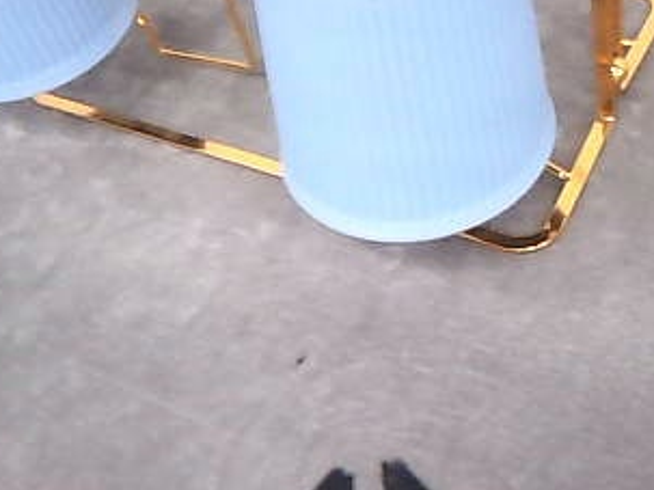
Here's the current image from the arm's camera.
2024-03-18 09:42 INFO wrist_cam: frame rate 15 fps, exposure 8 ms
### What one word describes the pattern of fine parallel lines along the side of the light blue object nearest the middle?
Ribbed

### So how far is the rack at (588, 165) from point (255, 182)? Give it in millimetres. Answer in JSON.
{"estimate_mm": 116}

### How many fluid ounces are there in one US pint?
16 fluid ounces

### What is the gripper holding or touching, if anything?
The gripper isn't holding or touching anything.

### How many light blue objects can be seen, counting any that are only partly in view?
There are two light blue objects in view.

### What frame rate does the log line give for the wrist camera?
15 fps

